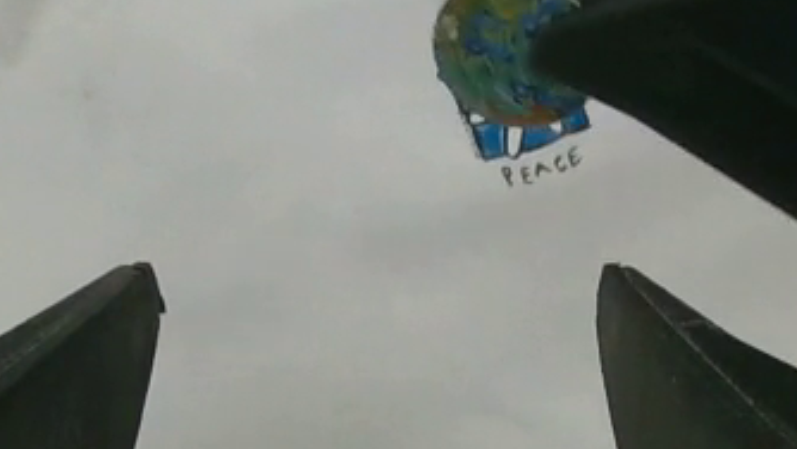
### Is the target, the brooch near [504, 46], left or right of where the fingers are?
right

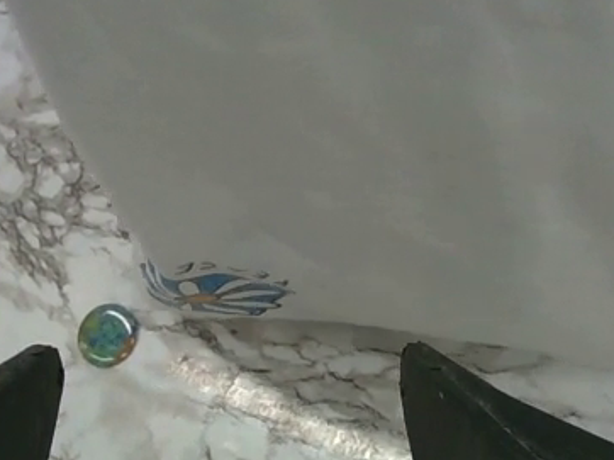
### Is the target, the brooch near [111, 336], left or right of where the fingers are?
left

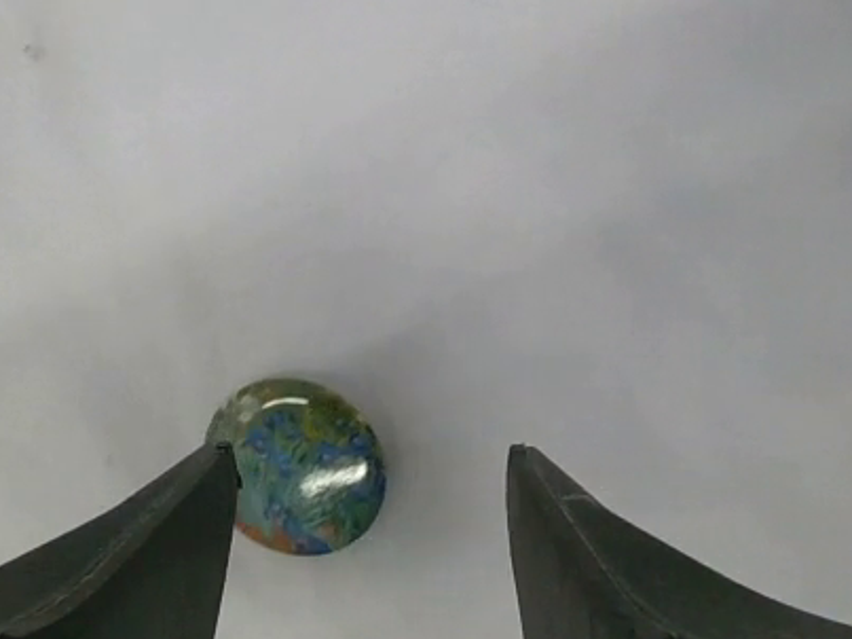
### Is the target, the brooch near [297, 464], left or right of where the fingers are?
left

